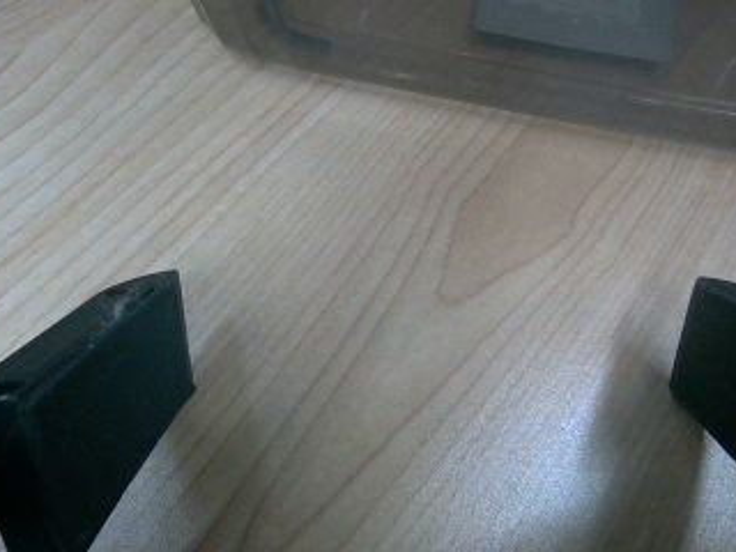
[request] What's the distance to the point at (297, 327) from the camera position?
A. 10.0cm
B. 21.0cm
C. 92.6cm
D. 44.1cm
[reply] A. 10.0cm
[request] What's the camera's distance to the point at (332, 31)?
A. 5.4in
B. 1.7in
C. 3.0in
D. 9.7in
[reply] A. 5.4in
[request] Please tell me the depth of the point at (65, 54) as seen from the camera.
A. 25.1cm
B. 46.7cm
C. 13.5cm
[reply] C. 13.5cm
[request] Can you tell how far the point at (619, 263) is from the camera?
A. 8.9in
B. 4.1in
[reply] B. 4.1in
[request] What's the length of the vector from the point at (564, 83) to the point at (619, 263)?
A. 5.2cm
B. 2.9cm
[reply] A. 5.2cm
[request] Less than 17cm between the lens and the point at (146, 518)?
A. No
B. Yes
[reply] B. Yes
